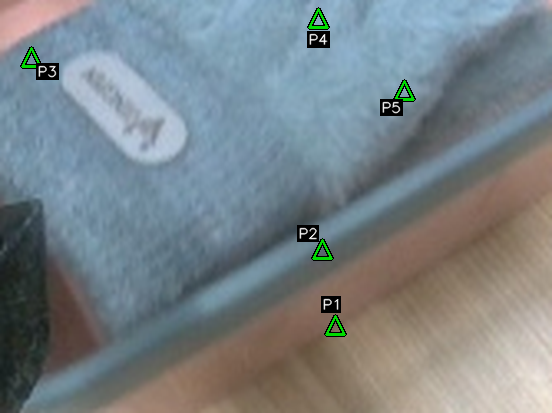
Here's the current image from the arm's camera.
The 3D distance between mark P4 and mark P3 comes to 7.3 cm.
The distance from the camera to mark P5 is 18.1 cm.
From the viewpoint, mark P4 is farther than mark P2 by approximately 5.5 cm.
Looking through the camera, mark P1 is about 21.1 cm away.
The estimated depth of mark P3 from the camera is 17.4 cm.
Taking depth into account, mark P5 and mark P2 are 6.8 cm apart.
